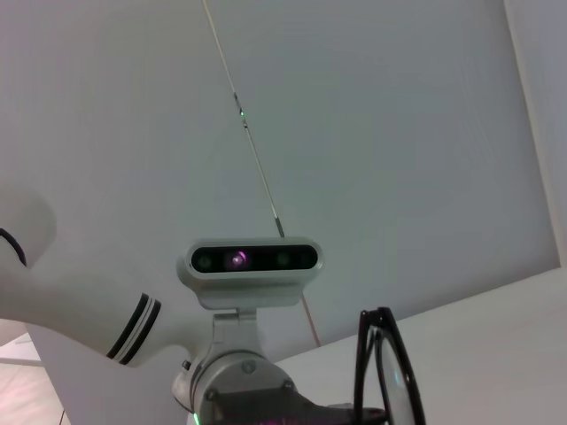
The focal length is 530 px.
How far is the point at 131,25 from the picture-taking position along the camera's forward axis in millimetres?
714

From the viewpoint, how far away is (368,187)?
792mm

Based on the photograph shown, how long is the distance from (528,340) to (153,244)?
1.675 ft

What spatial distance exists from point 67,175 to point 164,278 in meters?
0.196

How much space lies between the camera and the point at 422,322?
765 millimetres

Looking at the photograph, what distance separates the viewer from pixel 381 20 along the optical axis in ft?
2.448

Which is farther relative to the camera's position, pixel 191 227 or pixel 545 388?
pixel 191 227

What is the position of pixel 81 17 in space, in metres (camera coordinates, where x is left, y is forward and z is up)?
(0.272, 0.707, 0.257)

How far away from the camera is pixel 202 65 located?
733 millimetres

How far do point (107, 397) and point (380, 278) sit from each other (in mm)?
449

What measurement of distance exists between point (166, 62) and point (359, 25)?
0.878ft

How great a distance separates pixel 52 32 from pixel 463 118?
22.67 inches

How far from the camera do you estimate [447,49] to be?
0.763 metres

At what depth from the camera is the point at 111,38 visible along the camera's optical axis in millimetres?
715

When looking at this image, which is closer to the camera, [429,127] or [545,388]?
[545,388]

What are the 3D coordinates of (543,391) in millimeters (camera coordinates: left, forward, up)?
(-259, 553, -182)

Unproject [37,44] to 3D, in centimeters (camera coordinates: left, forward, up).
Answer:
(32.9, 70.7, 22.1)

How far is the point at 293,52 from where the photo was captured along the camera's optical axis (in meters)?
0.742

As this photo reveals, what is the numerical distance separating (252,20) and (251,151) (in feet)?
0.577

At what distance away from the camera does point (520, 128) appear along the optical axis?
0.795 meters

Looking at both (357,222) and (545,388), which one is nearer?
(545,388)
